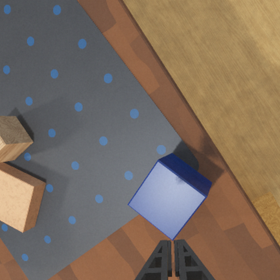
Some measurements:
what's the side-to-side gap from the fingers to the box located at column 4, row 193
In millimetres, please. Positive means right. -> -218
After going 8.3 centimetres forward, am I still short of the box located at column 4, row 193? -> Yep
